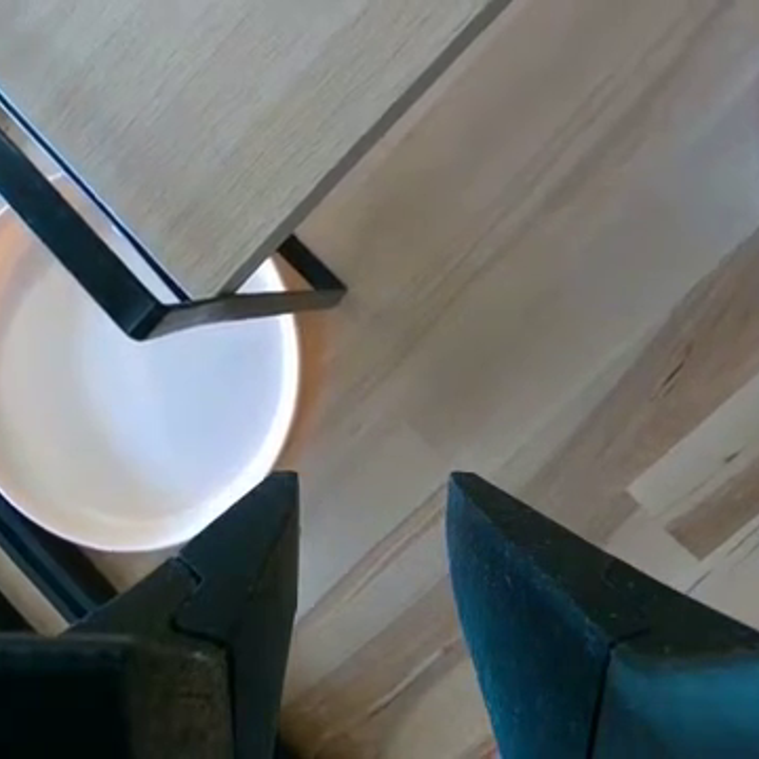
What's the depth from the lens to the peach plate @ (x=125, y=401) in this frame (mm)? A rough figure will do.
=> 349
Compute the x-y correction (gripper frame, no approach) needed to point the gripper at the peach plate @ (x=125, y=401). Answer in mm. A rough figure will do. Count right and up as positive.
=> [-110, -71]
